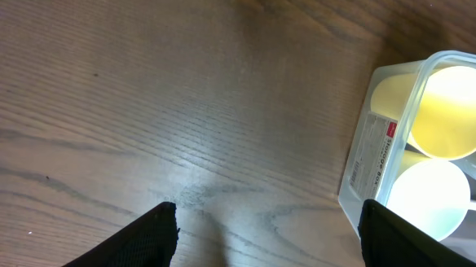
Depth reading at the yellow cup near x=459, y=108, in cm?
22.9cm
What distance is the container near x=381, y=136 from the robot's fingertips, in cm?
17.0cm
Would you need to slide right to line up with the yellow cup near x=459, y=108? (Y/N)
Y
